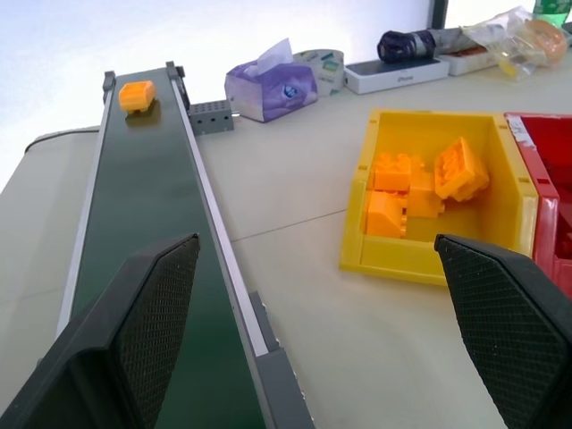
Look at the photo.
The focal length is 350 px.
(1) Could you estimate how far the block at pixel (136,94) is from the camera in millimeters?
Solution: 426mm
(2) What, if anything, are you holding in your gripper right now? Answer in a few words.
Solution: Nothing, the gripper is empty.
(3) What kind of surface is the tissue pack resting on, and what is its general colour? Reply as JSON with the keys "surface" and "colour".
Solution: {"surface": "tabletop", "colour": "off-white"}
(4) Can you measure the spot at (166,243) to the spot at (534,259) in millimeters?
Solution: 224mm
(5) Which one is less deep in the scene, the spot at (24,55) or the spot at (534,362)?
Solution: the spot at (534,362)
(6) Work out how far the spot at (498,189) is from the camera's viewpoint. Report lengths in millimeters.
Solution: 268mm
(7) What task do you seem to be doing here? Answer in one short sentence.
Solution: I seem to be sorting blocks from a conveyor belt into coloured bins.
